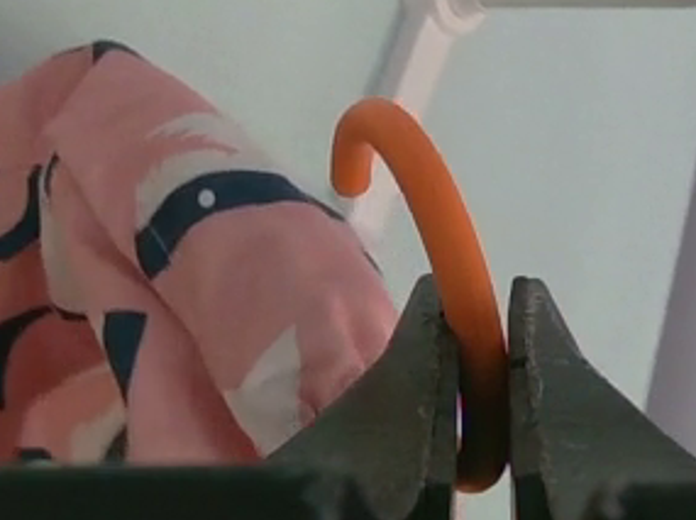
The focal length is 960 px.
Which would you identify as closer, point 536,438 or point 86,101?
point 536,438

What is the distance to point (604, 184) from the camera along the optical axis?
81.9 cm

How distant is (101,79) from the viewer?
0.948 feet

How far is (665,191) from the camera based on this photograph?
0.921 m

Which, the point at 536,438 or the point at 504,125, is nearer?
the point at 536,438

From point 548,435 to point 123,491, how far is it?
0.054 meters

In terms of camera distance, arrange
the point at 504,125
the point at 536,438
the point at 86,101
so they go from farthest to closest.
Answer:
the point at 504,125 → the point at 86,101 → the point at 536,438

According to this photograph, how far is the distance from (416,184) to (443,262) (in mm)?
13

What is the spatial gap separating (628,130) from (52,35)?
565mm

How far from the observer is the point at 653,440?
8.2 centimetres

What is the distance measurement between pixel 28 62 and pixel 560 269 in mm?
485

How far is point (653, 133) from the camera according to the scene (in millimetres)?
879

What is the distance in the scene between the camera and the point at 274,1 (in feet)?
1.682

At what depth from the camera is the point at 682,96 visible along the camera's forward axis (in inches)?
36.33

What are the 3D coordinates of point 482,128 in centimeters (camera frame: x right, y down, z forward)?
(9.6, -9.4, 67.2)

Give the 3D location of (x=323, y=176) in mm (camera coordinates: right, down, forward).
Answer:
(-13, -49, 561)

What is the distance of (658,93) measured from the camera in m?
0.877

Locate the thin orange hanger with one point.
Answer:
[457,247]
